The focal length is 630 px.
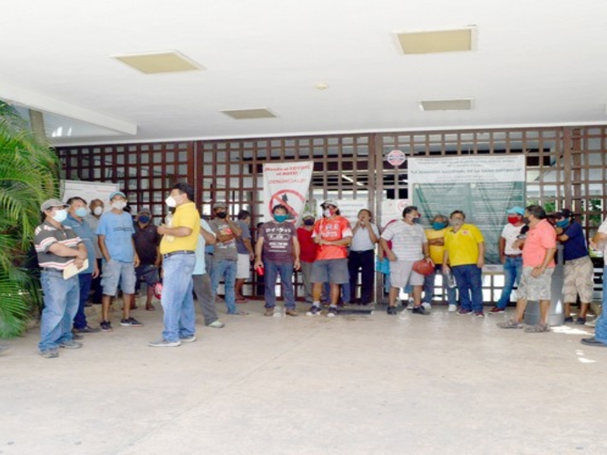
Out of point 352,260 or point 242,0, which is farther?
point 352,260

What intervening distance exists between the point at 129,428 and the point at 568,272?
224 inches

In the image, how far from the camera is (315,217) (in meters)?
9.16

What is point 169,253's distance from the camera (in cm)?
585

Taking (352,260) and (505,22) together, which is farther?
(352,260)

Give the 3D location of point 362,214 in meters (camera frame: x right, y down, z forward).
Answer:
(0.78, -0.18, 8.36)

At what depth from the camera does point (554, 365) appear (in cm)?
505

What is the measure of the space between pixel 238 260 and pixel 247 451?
5.92 m

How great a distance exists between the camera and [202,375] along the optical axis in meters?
4.73

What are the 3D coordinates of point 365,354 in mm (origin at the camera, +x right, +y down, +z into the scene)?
(542, 1115, 5504)

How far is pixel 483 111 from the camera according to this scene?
782 cm

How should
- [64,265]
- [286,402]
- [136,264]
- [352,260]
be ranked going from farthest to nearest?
[352,260] > [136,264] > [64,265] > [286,402]

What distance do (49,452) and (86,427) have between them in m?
0.38

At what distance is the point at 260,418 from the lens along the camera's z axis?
3687mm

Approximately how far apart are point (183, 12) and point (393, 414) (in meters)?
3.11

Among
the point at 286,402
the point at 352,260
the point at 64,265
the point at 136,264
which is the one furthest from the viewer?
the point at 352,260

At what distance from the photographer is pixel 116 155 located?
10130 mm

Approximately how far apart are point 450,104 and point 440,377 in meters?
3.91

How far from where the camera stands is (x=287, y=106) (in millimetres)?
7568

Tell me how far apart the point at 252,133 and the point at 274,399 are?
5874 mm

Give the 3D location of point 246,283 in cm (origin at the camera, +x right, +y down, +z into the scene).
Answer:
(-88, 86, 976)

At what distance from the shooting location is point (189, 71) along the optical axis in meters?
6.01

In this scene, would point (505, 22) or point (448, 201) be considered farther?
point (448, 201)
